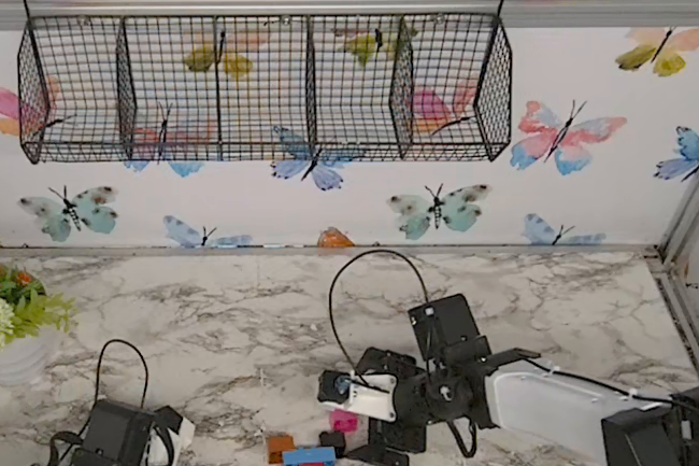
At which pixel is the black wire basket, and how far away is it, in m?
(150, 70), 0.999 m
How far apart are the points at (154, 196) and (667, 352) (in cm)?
76.1
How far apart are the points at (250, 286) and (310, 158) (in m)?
0.20
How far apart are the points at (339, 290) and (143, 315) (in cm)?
28.8
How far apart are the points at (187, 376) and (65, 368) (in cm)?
16.8
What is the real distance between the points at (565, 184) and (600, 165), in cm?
5.3
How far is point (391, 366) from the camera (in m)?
0.93
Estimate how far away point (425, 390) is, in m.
0.87
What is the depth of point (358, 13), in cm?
94.1
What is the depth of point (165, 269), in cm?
122.6
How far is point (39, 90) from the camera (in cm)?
102.0
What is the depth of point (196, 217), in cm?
124.1
